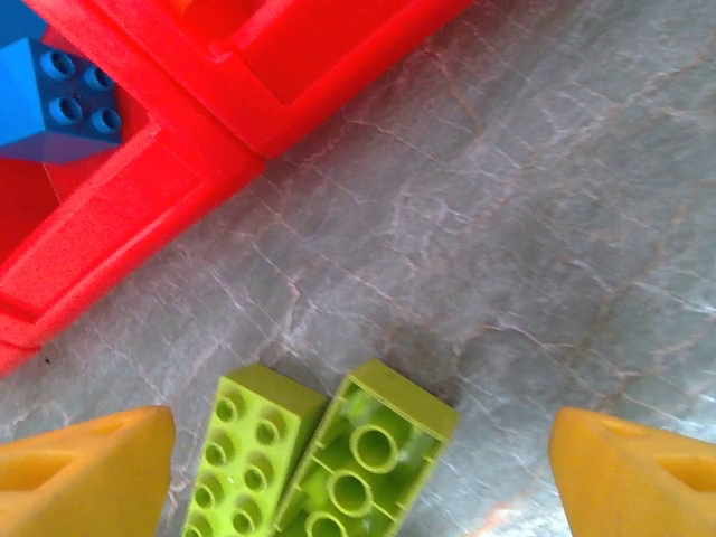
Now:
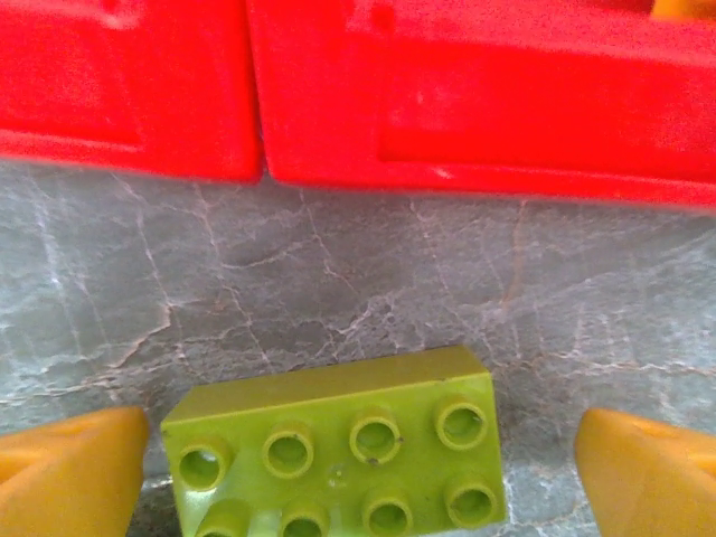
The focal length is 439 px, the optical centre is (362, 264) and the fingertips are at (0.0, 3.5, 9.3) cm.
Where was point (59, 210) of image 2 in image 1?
[221, 267]
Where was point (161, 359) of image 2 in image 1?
[306, 316]
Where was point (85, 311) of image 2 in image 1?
[257, 312]
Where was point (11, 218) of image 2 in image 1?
[206, 286]
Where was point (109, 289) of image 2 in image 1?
[261, 293]
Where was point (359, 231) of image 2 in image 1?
[361, 166]
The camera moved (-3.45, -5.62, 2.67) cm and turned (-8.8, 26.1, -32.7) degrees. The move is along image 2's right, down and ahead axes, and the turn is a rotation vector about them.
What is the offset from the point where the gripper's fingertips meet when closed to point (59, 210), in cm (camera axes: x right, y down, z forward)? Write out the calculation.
Match in image 1: (221, 267)
Lens distortion: small
Corrected for the turn = (221, 267) rotated by (8.8, -26.1, 32.7) degrees = (-2, 19)
Shift in y = 19 - 210 = -191 px
Pixels from centre = 19 - 264 = -245 px
Depth = (focal length * move down - pixels from centre * move ahead) / shift = (439 * (-5.62) - (-245) * 2.67) / (-191) = (-2467.18 - (-654.15)) / (-191) = -1813.03 / (-191) = 9.5 cm
Right of the camera = (x - centre x) * depth / focal length = (59 - 362) * 9.5 / 439 = -6.6 cm
Down from the camera = (y - centre y) * depth / focal length = (210 - 264) * 9.5 / 439 = -1.2 cm
From the fingertips = (right, down, depth) - fingertips = (-6.6, -1.2, 9.5) - (0.0, 3.5, 9.3) = (-6.6, -4.7, 0.2) cm
Between the fingers? no
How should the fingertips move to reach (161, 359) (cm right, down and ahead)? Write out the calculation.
Match in image 1: (306, 316)
Lens distortion: small
Corrected for the turn = (306, 316) rotated by (8.8, -26.1, 32.7) degrees = (81, 144)
Shift in y = 144 - 359 = -215 px
Pixels from centre = 144 - 264 = -120 px
Depth = (focal length * move down - pixels from centre * move ahead) / shift = (439 * (-5.62) - (-120) * 2.67) / (-215) = (-2467.18 - (-320.4)) / (-215) = -2146.78 / (-215) = 10.0 cm
Right of the camera = (x - centre x) * depth / focal length = (161 - 362) * 10.0 / 439 = -4.6 cm
Down from the camera = (y - centre y) * depth / focal length = (359 - 264) * 10.0 / 439 = 2.2 cm
From the fingertips = (right, down, depth) - fingertips = (-4.6, 2.2, 10.0) - (0.0, 3.5, 9.3) = (-4.6, -1.3, 0.7) cm
Between the fingers? maybe
